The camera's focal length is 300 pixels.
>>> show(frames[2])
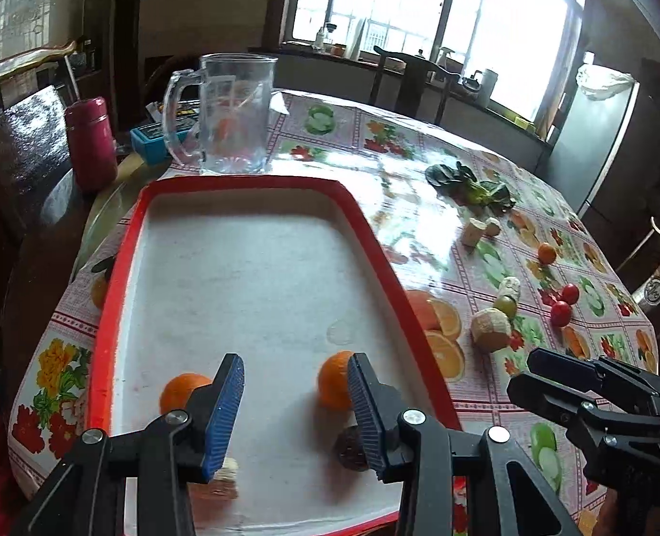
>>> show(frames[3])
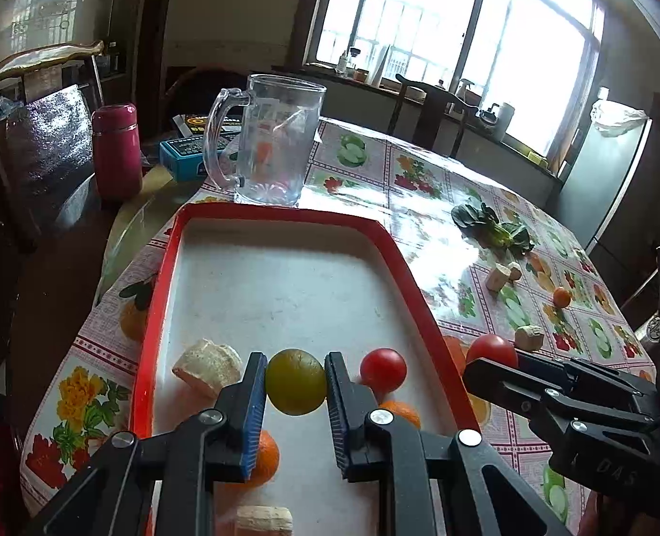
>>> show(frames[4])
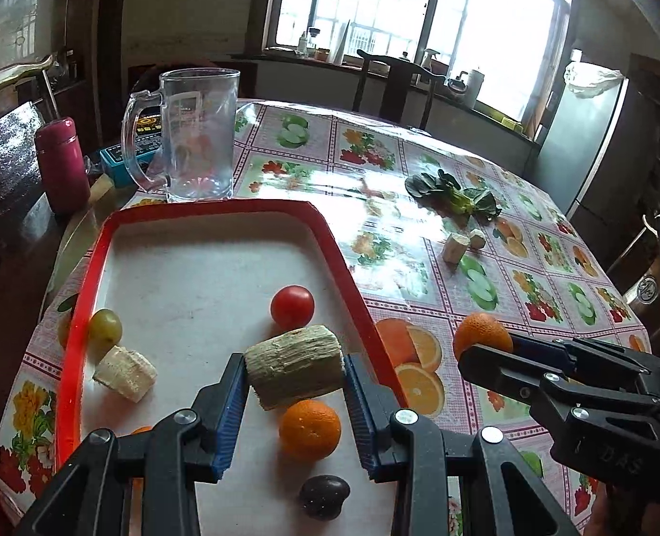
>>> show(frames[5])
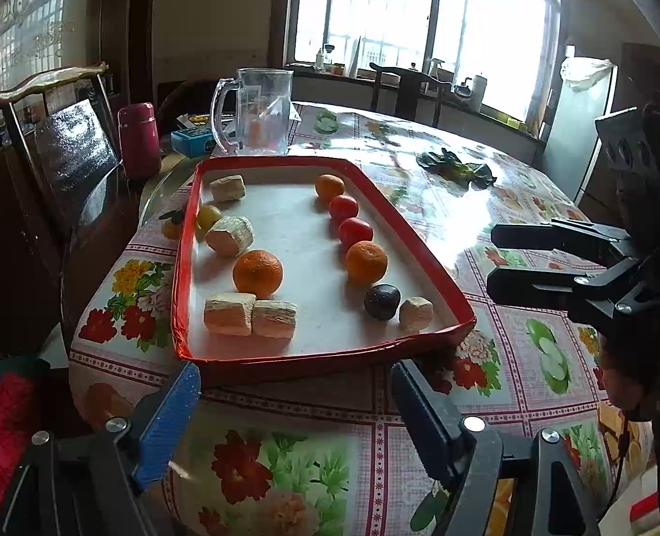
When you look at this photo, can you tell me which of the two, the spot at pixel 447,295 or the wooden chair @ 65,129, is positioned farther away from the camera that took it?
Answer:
That would be the wooden chair @ 65,129.
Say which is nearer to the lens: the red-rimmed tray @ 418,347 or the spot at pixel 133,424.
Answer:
Going with the spot at pixel 133,424.
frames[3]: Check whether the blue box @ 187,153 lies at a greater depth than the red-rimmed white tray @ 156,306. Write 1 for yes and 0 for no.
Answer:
1
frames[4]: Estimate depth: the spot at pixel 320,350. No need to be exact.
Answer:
Close to 0.11 metres.
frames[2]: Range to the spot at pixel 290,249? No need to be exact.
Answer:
Approximately 0.26 metres.
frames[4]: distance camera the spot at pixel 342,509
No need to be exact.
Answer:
Its depth is about 0.13 metres.
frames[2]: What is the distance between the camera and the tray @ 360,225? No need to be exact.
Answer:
Depth: 0.28 metres.
